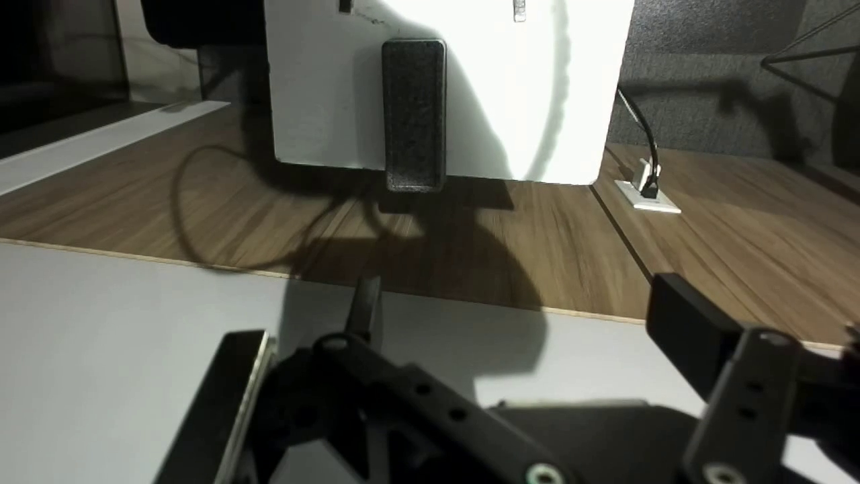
1. Is the dark eraser @ (413, 58)'s width under 0.02m?
A. No
B. Yes
A.
2. What distance is the dark eraser @ (413, 58) from the camera at?
A. 0.20m
B. 0.41m
B.
3. longest dimension the dark eraser @ (413, 58)
A. 0.13m
B. 0.08m
A.
